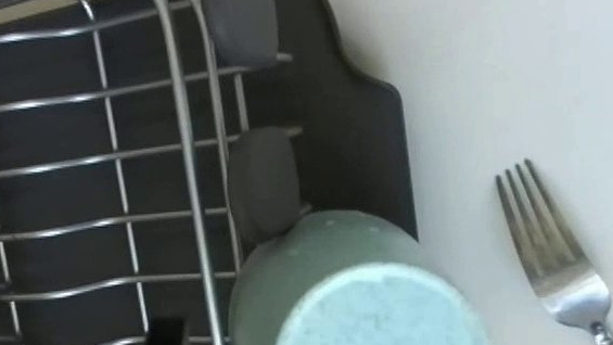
Question: What's the additional depth of the dish rack seen at (55, 205) compared with pixel (392, 307) in millimetres?
Answer: approx. 225mm

Question: Which is the more distant of pixel (35, 52) and pixel (272, 191)?
Answer: pixel (35, 52)

Question: Give me the depth of pixel (375, 314). Measure in millimetres.
Answer: approx. 195mm

